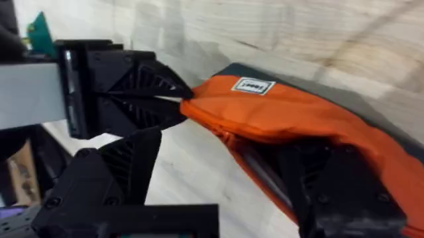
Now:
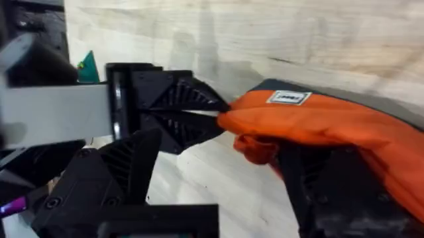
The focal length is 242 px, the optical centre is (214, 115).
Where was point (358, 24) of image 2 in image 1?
[324, 15]
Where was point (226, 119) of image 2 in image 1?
[189, 108]
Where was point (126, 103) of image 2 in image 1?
[81, 86]
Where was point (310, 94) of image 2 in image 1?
[273, 83]
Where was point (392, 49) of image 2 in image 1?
[353, 45]
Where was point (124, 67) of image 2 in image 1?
[77, 44]
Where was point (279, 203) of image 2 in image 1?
[241, 182]
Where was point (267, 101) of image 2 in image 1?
[232, 89]
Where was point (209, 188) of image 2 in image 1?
[174, 165]
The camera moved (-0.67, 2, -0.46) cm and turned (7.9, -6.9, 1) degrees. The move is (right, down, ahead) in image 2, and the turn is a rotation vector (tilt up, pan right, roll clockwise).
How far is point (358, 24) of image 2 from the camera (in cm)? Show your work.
In image 1: (324, 15)
Lens distortion: small
Without the rotation = (324, 15) rotated by (-7.9, 6.9, -1) degrees = (353, 45)
Shift in y = 45 - 24 = 21 px
Pixels from centre = 45 - 115 = -70 px
Depth = (focal length × move down - pixels from centre × move ahead) / shift = (242 × 2 - (-70) × (-0.46)) / 21 = (484 - 32.2) / 21 = 451.8 / 21 = 21.5 cm
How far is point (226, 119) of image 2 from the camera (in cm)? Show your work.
In image 1: (189, 108)
Lens distortion: small
Without the rotation = (189, 108) rotated by (-7.9, 6.9, -1) degrees = (218, 142)
Shift in y = 142 - 119 = 23 px
Pixels from centre = 142 - 115 = 27 px
Depth = (focal length × move down - pixels from centre × move ahead) / shift = (242 × 2 - 27 × (-0.46)) / 23 = (484 - (-12.42)) / 23 = 496.42 / 23 = 21.6 cm
